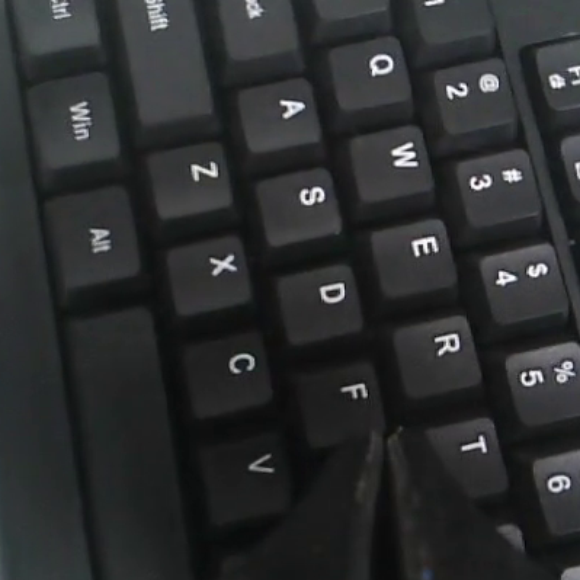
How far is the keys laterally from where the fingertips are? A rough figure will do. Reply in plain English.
To line the gripper up with the keys, it needs to move 1 centimeter to the left.

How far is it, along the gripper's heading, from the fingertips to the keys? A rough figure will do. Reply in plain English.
Only counting the approach direction, the keys is forward of the fingertip plane by 4 centimeters.

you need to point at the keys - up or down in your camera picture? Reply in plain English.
To point right at the keys, the image-frame shift for the gripper is up.

